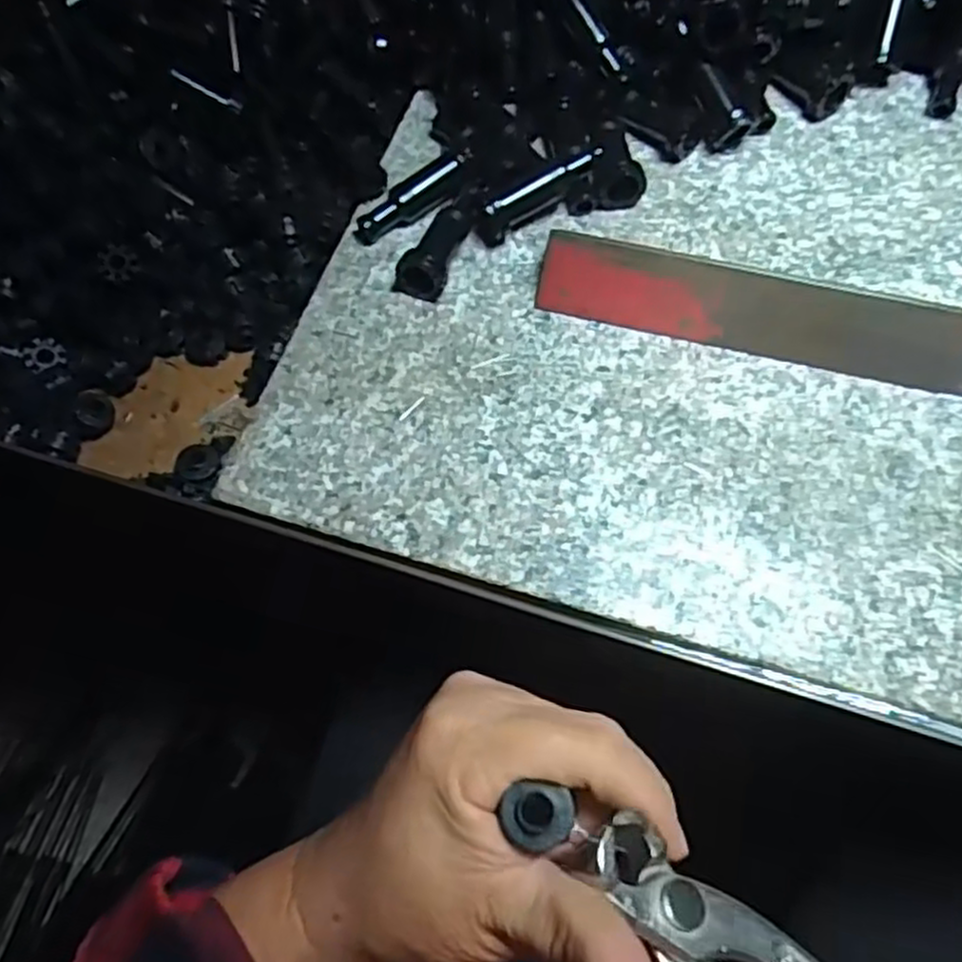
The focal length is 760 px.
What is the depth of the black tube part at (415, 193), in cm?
38.1
